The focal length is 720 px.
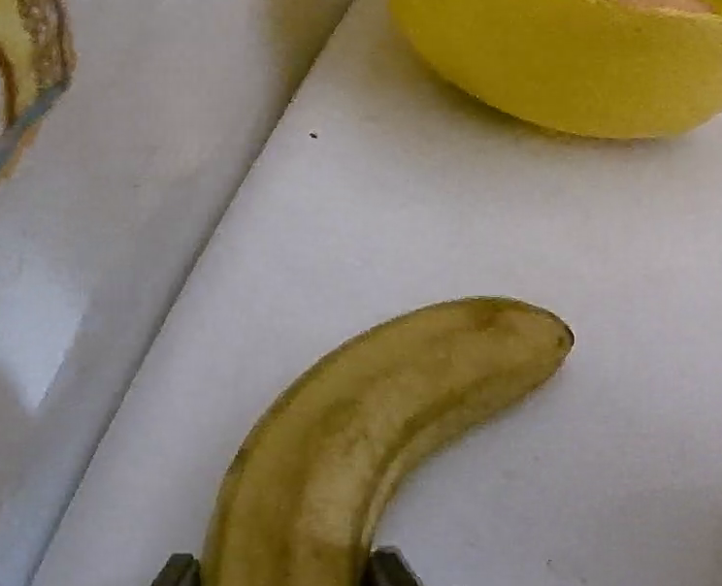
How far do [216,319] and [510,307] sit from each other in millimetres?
101

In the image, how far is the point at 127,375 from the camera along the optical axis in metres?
0.221

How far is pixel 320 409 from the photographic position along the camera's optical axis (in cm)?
16.0

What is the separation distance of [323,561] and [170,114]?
0.510 ft

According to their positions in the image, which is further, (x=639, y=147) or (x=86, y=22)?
(x=639, y=147)

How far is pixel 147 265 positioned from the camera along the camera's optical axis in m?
0.225

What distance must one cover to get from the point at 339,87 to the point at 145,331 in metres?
0.171

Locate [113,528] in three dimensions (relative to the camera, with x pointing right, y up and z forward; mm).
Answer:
(-71, -66, 189)

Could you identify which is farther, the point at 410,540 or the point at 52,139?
the point at 410,540

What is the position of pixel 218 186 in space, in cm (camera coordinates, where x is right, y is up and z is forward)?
(-5.5, 4.2, 27.7)

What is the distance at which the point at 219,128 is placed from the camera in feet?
0.884

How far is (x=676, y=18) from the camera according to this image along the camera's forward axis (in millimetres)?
235

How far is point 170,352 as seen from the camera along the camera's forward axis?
233mm

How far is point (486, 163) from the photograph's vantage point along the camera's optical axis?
30.5 cm

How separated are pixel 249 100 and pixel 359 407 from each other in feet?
0.580

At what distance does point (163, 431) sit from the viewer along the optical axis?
212 mm
